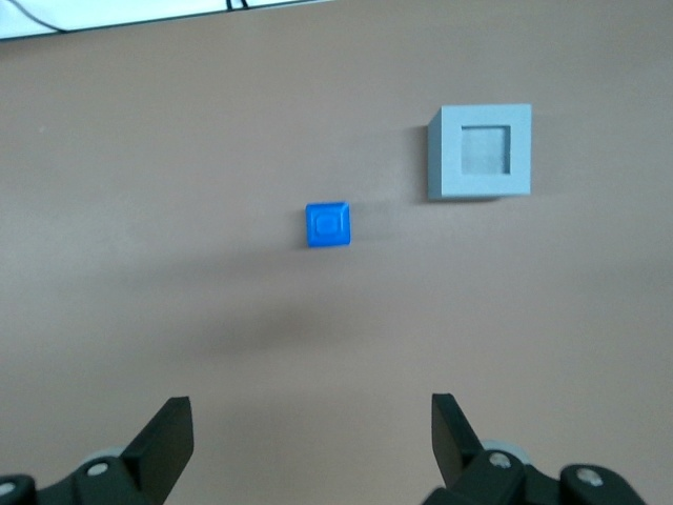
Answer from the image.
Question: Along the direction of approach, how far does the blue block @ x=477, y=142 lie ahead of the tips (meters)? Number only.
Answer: 0.281

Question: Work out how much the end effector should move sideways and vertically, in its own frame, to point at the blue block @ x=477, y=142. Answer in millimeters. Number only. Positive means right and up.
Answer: [+149, +133]

